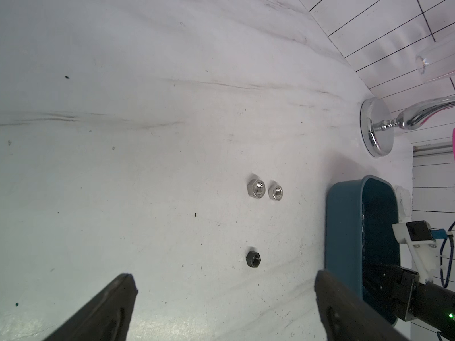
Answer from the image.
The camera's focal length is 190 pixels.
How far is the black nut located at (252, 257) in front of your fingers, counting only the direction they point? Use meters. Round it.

Along the gripper's pointing direction, the black nut located at (252, 257) lies ahead of the fingertips by 0.12 meters.

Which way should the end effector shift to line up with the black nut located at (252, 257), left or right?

In this image, the black nut located at (252, 257) sits on the gripper's right.

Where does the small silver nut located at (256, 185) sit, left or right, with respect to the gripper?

With respect to the fingers, the small silver nut located at (256, 185) is located on the right.

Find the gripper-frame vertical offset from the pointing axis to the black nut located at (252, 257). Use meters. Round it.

For the arm to point straight at the black nut located at (252, 257), its up/down shift in the tool frame is 0.13 meters down.

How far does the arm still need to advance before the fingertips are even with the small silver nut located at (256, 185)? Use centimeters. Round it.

Along where the gripper points, the separation between its tips and the small silver nut located at (256, 185) is 18 centimeters.

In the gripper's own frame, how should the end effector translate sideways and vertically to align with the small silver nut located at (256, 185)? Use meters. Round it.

The sideways and vertical offset from the gripper's axis to the small silver nut located at (256, 185) is 0.06 meters right and 0.06 meters down.

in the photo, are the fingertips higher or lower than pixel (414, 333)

The fingertips are higher in the photo.

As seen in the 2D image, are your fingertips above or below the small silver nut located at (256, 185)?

In the 2D image, the fingertips are below the small silver nut located at (256, 185).

